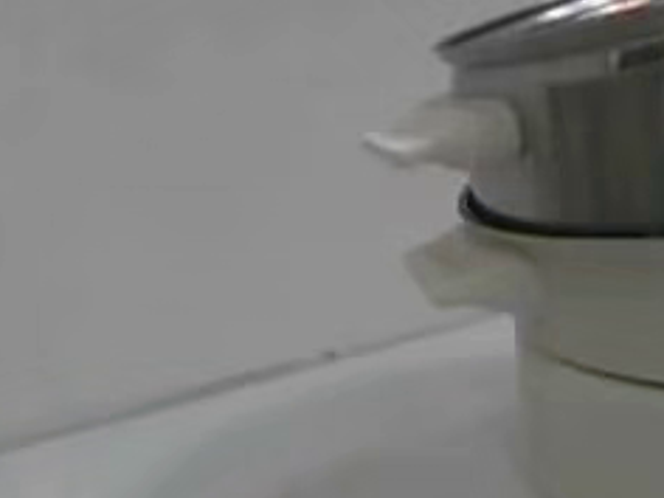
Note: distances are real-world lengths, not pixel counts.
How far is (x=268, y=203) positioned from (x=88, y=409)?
21.5 cm

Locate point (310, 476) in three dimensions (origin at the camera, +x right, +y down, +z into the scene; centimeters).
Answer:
(-1.3, 13.3, 54.4)

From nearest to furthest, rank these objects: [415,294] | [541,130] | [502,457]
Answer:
[541,130], [502,457], [415,294]

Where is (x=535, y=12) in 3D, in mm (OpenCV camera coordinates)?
(99, -119, 523)

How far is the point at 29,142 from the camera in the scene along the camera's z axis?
2.188ft

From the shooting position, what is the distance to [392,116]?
70.4cm

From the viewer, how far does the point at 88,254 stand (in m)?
0.689

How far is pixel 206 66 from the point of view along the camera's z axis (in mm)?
676

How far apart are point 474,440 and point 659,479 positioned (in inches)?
7.43

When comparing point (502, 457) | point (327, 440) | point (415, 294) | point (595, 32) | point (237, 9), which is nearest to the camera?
point (595, 32)

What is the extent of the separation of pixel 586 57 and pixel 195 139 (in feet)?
1.284

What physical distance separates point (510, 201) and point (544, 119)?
0.043 meters

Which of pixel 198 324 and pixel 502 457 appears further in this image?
pixel 198 324

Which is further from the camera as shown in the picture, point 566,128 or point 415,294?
point 415,294

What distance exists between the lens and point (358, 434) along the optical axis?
0.589m

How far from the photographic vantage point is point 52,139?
0.669 metres

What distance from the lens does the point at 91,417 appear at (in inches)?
28.09

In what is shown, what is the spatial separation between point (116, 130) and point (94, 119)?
0.018m

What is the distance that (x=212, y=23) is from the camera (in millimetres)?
671

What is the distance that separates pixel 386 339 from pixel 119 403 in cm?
21.5

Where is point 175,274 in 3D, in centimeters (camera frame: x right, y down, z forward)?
(-12.0, 1.9, 70.2)

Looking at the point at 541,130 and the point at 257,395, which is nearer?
the point at 541,130

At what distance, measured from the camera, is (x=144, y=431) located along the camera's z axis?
666mm
